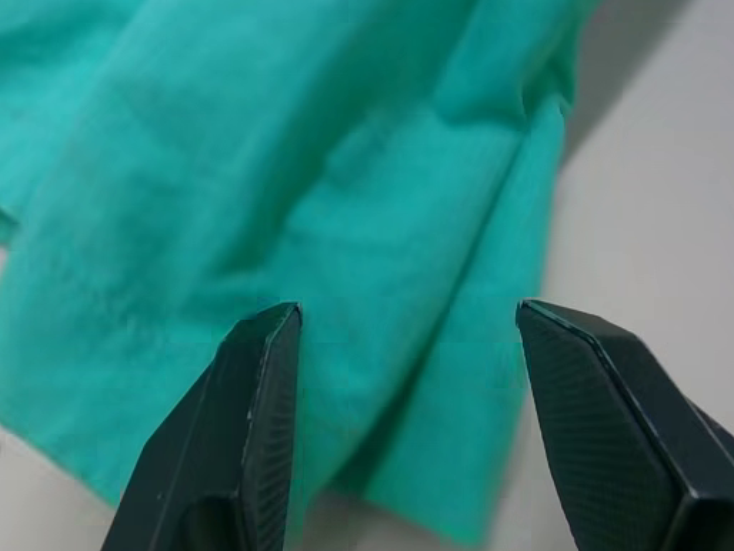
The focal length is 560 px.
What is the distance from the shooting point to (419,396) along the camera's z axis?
0.11 m

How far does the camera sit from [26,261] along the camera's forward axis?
0.09 meters

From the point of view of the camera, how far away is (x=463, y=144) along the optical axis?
0.385 ft

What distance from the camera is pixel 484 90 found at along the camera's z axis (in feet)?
0.38

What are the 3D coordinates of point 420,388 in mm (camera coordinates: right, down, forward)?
(10, 22, 111)

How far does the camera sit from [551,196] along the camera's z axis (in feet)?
0.42

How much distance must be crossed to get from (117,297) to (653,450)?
0.267ft

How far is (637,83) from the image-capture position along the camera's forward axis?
143 mm

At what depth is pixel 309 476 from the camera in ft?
0.31

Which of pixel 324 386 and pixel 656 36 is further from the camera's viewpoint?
pixel 656 36

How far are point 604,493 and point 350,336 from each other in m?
0.05

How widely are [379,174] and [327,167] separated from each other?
0.036 feet

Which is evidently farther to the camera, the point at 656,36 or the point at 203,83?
the point at 656,36

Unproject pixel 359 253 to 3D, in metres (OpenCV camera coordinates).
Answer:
(-0.002, -0.004, 0.107)

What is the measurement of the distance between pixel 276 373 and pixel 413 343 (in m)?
0.04

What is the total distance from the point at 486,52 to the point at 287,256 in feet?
0.19

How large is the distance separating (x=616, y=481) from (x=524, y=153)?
3.00 inches

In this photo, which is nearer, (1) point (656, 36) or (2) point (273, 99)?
(2) point (273, 99)

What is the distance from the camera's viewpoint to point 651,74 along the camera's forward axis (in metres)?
0.14

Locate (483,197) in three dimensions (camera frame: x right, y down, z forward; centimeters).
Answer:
(2.4, -1.6, 11.6)

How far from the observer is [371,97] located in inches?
4.26
